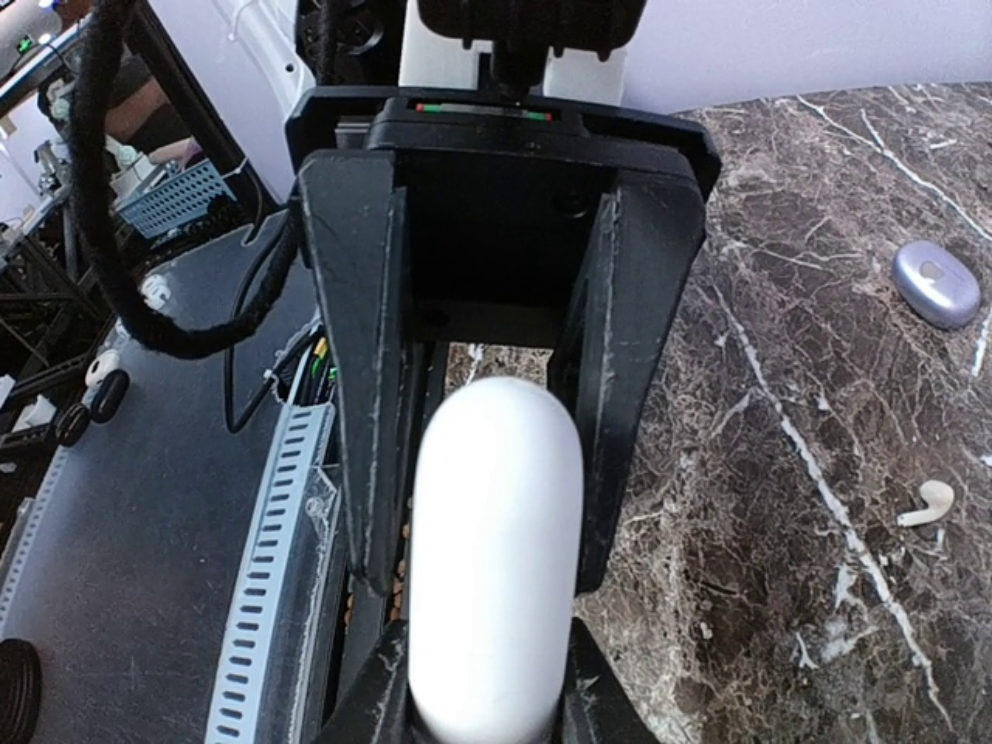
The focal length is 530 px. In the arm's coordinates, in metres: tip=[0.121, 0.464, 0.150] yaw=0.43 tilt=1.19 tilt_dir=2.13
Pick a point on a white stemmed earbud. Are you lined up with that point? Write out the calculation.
White stemmed earbud: at (935, 492)
Spot straight below the gripper: (483, 643)
Error right in the image ≈ 0.180 m
Error up in the image ≈ 0.057 m
Image right, in the arm's axes = (cos(yaw), sin(yaw)) = (cos(0.43), sin(0.43)) = (0.909, 0.417)
Image up, in the arm's axes = (-sin(yaw), cos(yaw)) = (-0.417, 0.909)
Move = error right × image right + error up × image up = 0.180 × (0.909, 0.417) + 0.057 × (-0.417, 0.909) = (0.140, 0.127) m
New position = tip + move = (0.121, 0.464) + (0.140, 0.127) = (0.261, 0.591) m
Length of the move = √(0.140² + 0.127²) = 0.189 m
Lined up (within 0.02 m)? 0.189 ≥ 0.02, so no
